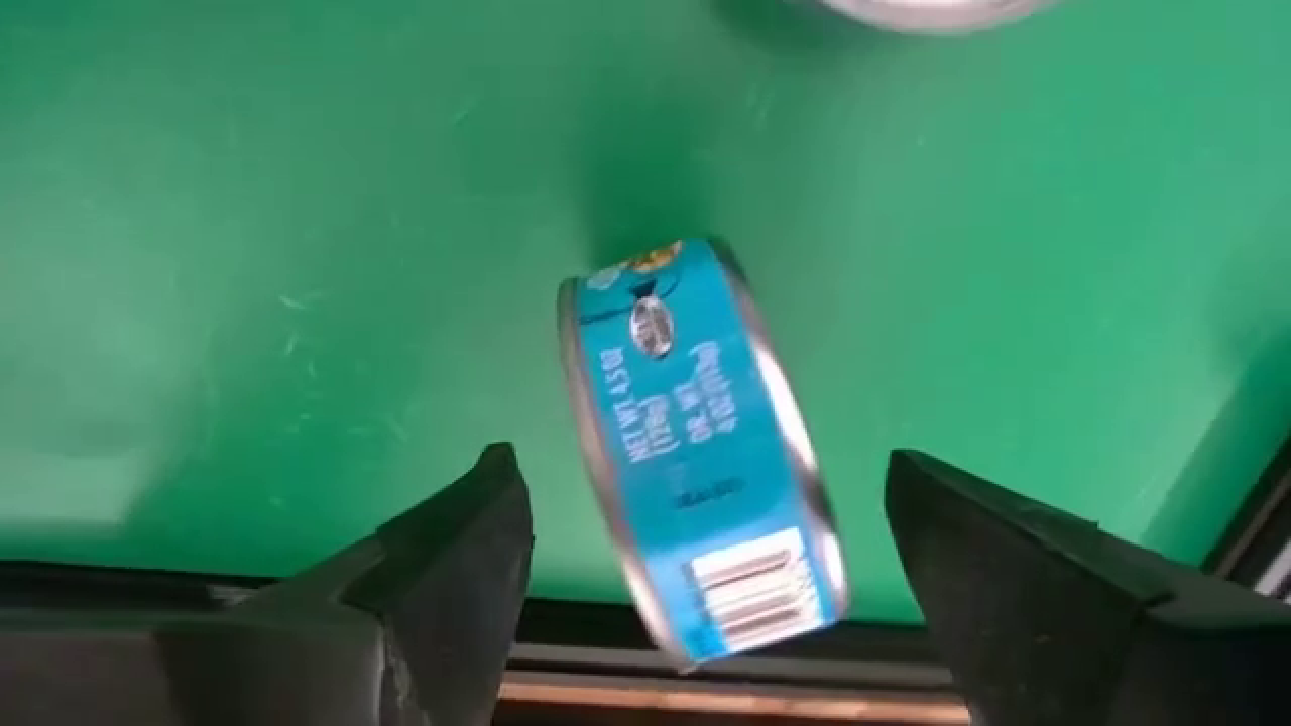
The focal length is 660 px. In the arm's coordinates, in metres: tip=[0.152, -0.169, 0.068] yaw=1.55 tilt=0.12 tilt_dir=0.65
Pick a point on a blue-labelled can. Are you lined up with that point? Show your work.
Blue-labelled can: pixel (694, 474)
Where the gripper would land: (716, 477)
Offset right in the image: about -0.004 m
Offset up in the image: about 0.006 m
Image right, in the arm's axes = (cos(yaw), sin(yaw)) = (cos(1.55), sin(1.55)) = (0.021, 1.000)
Image up, in the arm's axes = (-sin(yaw), cos(yaw)) = (-1.000, 0.021)
Move = offset right * image right + offset up * image up = -0.004 * (0.021, 1.000) + 0.006 * (-1.000, 0.021) = (-0.006, -0.004) m
Target = tip + move = (0.152, -0.169) + (-0.006, -0.004) = (0.146, -0.173) m
Length of the move = sqrt((-0.006)^2 + (-0.004)^2) = 0.007 m
Lined up (within 0.02 m)? 0.007 < 0.02, so yes
